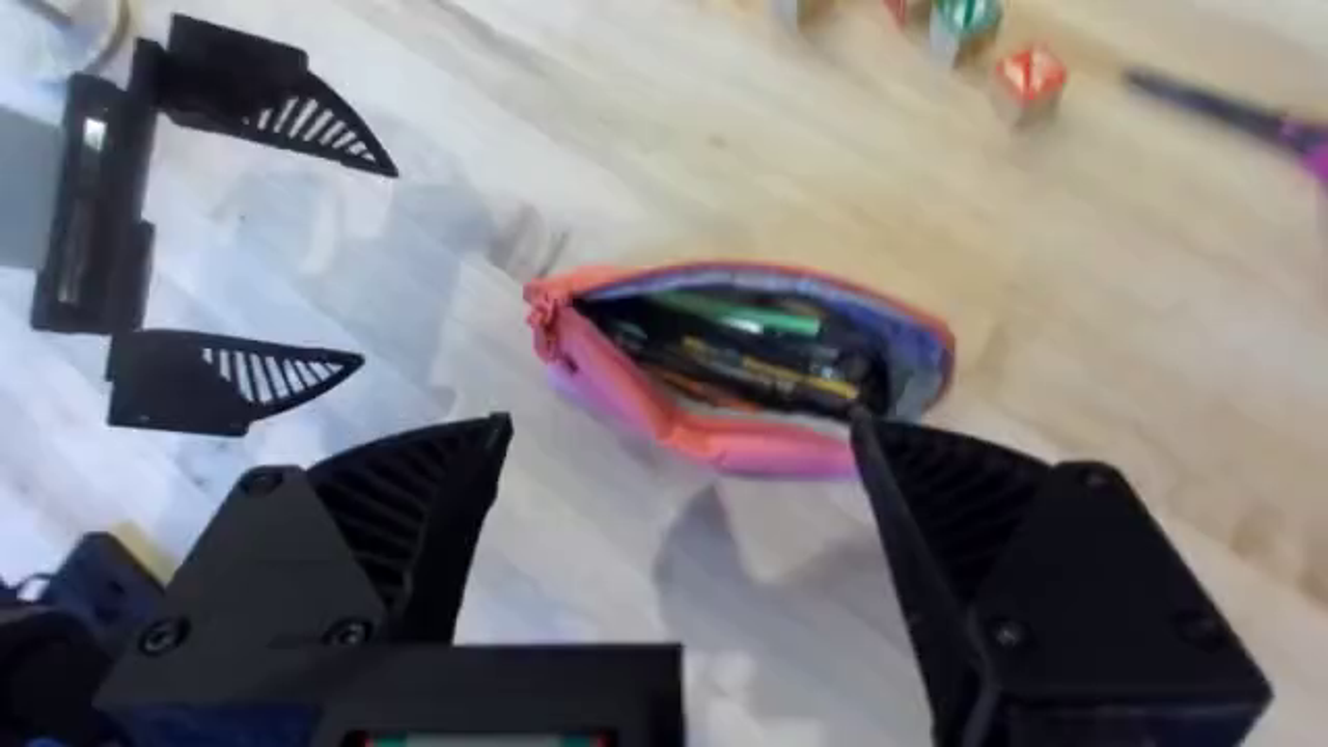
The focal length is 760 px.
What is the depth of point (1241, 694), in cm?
10.0
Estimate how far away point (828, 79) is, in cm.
48.0
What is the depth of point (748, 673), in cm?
40.6
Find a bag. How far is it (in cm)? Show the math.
Pixel: (592, 303)
Endpoints: (538, 354), (950, 381)
Span in pixels = sqrt((950 - 538)^2 + (381 - 354)^2) = 413 px
Real span: about 21.4 cm
Distance from the camera = focal length * real span / span in pixels = 760 * 21.4 / 413 = 39.4 cm
